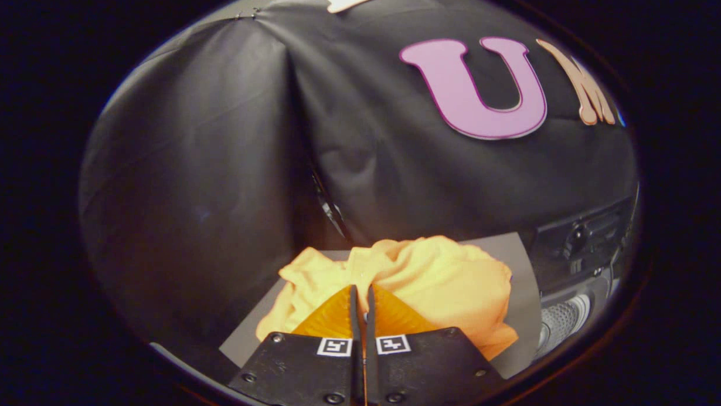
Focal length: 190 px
Operator: closer one? point (331,310) / point (517,198)
Robot: point (331,310)
Operator: Does the camera see point (390,332) at a greater distance than point (426,102)?
Robot: no
Operator: What distance separates point (285,148) from the camera? No need to be exact.
Robot: around 43 centimetres
Operator: Determine whether point (375,318) is positioned at a distance of less than 20 centimetres from the camera.
Robot: yes
Operator: how far away is point (308,189) from the camera in this shot
No need to be exact.
Robot: around 53 centimetres
Operator: Say how far point (426,102) is from point (390,332). No need to be exact.
Robot: around 42 centimetres
